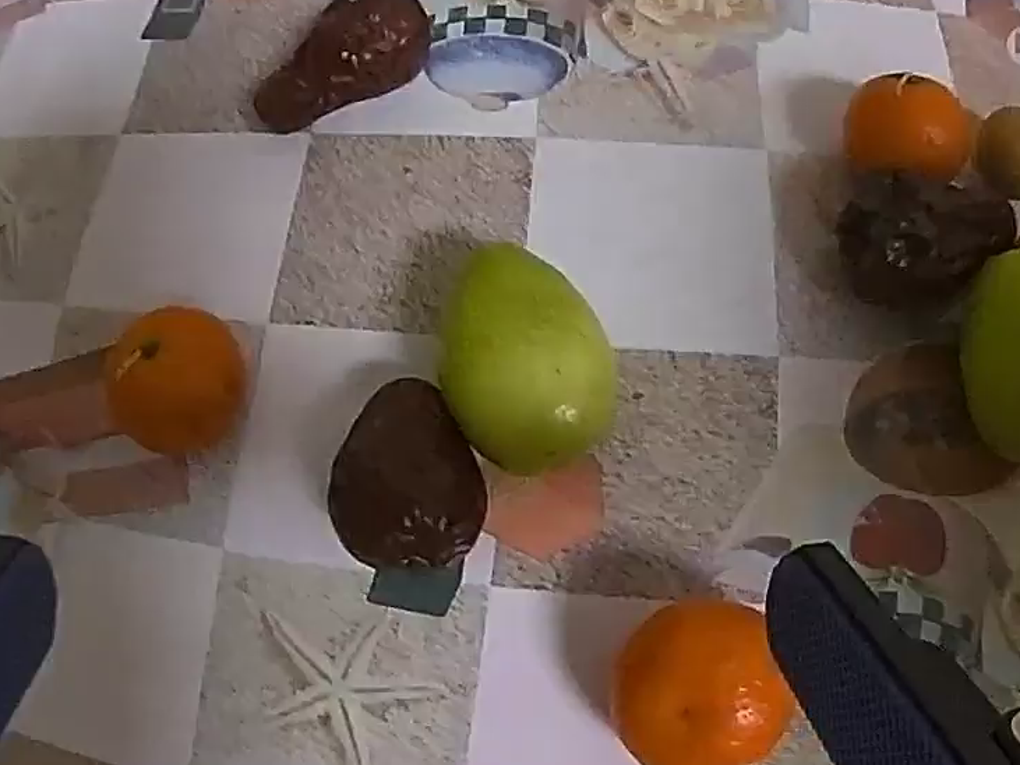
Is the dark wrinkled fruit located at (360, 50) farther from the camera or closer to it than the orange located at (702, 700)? farther
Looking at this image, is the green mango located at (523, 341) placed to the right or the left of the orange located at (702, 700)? left
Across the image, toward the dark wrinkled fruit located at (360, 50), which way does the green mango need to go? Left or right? left
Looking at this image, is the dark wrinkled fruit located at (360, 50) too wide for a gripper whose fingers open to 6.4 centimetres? nope
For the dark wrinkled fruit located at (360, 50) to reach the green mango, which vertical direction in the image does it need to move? down
